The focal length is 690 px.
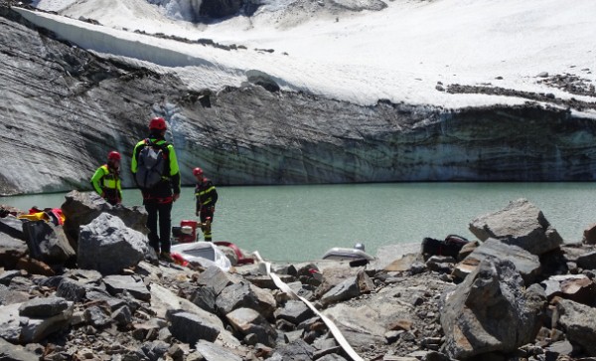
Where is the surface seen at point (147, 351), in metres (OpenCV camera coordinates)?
(-0.77, 0.87, 3.54)

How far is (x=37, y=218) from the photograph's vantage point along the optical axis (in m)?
5.70

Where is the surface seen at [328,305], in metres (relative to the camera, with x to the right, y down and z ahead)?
(0.23, 0.97, 5.35)

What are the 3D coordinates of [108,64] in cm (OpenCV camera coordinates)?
(-587, -360, 2152)

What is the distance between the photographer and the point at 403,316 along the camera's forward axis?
4875 mm

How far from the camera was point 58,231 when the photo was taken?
4.78 meters

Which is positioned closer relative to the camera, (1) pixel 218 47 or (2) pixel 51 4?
(1) pixel 218 47

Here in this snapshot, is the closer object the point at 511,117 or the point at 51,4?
the point at 511,117

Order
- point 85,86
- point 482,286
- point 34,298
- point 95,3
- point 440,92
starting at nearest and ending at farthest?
point 34,298
point 482,286
point 85,86
point 440,92
point 95,3

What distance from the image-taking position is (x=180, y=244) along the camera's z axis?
7648 mm

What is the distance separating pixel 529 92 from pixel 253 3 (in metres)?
33.7

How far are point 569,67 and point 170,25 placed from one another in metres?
29.2

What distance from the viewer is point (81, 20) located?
2464 centimetres

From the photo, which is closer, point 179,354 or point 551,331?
point 179,354

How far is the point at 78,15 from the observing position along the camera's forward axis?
48656 mm

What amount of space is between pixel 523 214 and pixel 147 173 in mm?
3244

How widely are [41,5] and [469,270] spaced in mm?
53638

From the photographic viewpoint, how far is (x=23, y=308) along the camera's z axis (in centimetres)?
340

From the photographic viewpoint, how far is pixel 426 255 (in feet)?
20.6

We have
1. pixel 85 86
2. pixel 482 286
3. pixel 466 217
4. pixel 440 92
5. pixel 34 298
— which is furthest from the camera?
pixel 440 92

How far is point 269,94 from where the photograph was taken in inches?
916

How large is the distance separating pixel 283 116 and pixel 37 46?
784 centimetres

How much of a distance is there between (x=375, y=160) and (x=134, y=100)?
8045 mm
